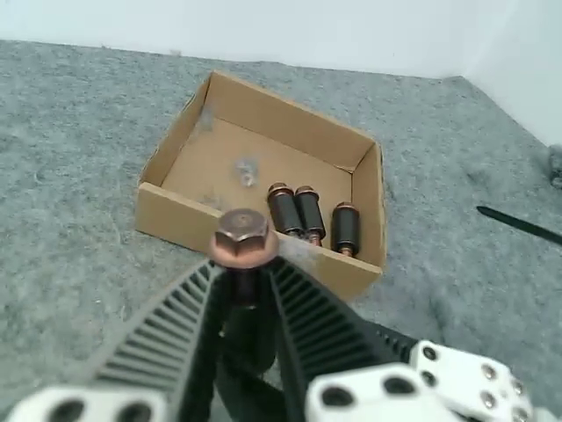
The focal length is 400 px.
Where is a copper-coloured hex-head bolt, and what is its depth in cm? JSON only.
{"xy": [244, 243], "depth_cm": 12.1}
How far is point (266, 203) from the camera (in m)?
0.388
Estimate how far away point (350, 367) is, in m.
0.084
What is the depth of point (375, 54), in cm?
66.9
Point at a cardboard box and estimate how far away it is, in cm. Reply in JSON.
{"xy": [299, 147], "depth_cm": 45.8}
